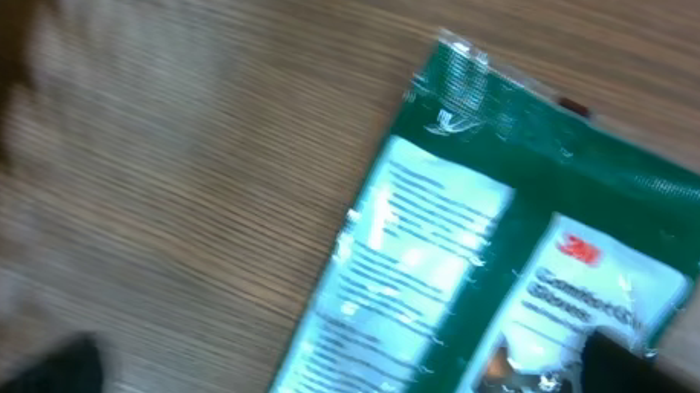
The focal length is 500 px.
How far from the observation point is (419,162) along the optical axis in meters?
0.201

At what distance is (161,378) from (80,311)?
47mm

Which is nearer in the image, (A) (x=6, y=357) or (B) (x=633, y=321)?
(B) (x=633, y=321)

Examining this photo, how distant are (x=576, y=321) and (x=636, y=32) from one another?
0.122 metres

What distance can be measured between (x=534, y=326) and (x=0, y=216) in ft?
0.774

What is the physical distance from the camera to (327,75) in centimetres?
21.0

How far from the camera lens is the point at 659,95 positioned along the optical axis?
0.206 meters

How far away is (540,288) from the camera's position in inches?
7.86

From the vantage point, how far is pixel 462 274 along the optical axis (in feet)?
0.659

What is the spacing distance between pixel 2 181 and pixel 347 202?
0.510ft

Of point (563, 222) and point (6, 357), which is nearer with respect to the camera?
point (563, 222)

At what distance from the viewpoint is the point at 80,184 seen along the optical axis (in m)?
0.217

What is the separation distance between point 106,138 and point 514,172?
0.573 feet

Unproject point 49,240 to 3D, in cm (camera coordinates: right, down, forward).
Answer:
(-13.5, 2.0, 21.9)

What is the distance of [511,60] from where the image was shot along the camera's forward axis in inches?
8.16

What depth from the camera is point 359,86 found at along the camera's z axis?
21.0 centimetres

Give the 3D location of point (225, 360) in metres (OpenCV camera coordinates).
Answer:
(-0.055, 0.072, 0.220)

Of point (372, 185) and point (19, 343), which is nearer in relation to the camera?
point (372, 185)

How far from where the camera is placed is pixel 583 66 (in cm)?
20.7

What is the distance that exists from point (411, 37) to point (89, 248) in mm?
169

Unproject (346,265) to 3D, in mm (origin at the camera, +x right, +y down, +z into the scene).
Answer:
(-2, 28, 202)
